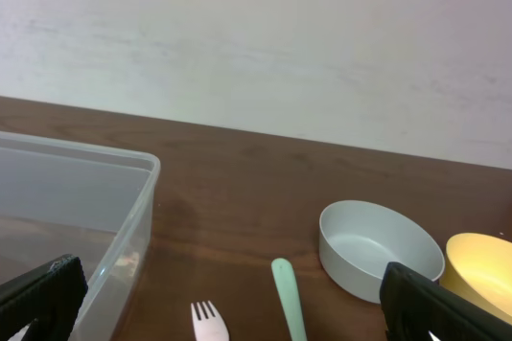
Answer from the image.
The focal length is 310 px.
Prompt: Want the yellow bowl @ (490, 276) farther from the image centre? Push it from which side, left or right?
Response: left

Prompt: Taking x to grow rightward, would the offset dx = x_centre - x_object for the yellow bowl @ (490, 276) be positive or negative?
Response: negative

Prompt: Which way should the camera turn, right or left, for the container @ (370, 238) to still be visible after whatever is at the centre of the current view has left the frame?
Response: right

